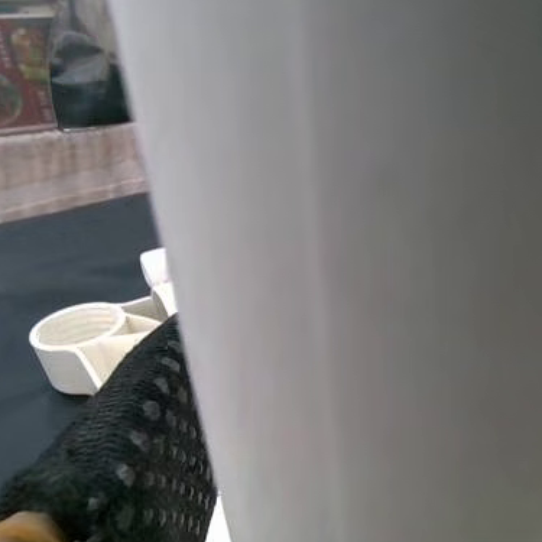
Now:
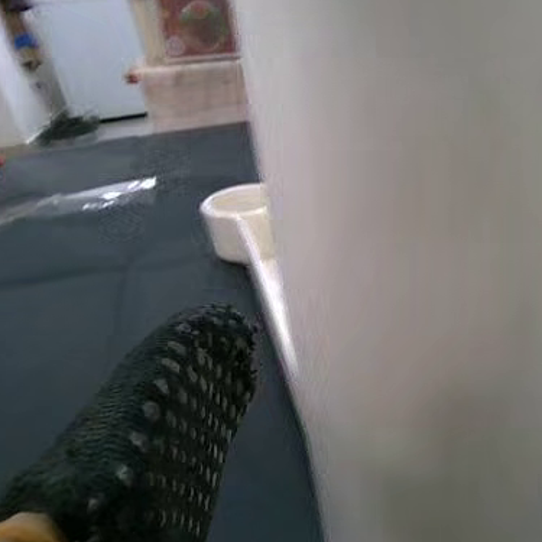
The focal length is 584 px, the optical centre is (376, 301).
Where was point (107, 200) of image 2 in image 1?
out of view
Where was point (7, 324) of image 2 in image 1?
out of view
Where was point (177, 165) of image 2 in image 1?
out of view
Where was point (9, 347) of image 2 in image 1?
out of view
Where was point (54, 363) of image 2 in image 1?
out of view
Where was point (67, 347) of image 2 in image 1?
out of view
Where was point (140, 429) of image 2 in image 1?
on the gripper
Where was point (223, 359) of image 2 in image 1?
on the gripper
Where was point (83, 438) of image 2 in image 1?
on the gripper
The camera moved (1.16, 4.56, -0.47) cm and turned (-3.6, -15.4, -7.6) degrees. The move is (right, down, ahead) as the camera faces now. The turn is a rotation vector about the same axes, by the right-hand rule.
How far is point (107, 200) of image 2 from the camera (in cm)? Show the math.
Match in image 1: out of view, so can't triangulate
Depth ~ 53.9 cm
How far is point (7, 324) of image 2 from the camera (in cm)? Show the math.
Match in image 1: out of view, so can't triangulate
Depth ~ 36.7 cm
